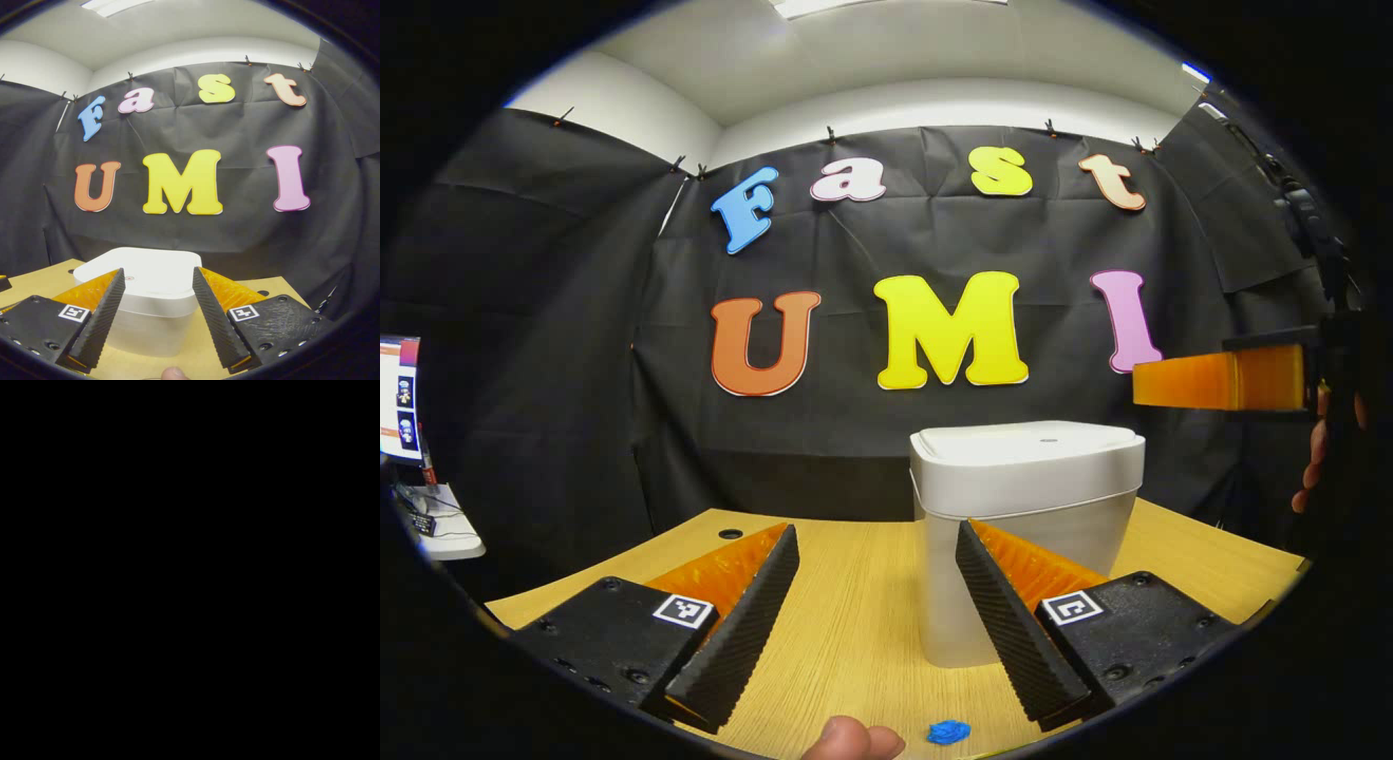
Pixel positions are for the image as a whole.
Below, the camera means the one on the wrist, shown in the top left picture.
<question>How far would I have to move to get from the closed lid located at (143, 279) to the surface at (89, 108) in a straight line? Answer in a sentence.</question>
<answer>The surface at (89, 108) lies at a distance from the closed lid located at (143, 279) of about 1281 mm.</answer>
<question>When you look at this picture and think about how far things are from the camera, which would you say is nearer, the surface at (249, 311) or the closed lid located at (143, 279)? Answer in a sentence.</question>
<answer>When the surface at (249, 311) and the closed lid located at (143, 279) are compared by distance to the camera, the closer is the surface at (249, 311).</answer>
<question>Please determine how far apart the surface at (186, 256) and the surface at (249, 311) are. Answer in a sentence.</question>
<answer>The Euclidean distance from the surface at (186, 256) to the surface at (249, 311) measures 297 mm.</answer>
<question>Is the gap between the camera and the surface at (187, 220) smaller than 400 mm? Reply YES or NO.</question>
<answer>NO.</answer>
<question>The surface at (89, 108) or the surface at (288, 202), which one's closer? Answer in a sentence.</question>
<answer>Looking at the surface at (288, 202) and the surface at (89, 108), what sits nearer the lens is the surface at (288, 202).</answer>
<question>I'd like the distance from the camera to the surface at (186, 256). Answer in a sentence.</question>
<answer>Measured from the camera, the surface at (186, 256) is 338 mm away.</answer>
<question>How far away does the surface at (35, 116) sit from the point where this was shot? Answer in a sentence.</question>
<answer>Seen from the camera, the surface at (35, 116) lies at a depth of 762 mm.</answer>
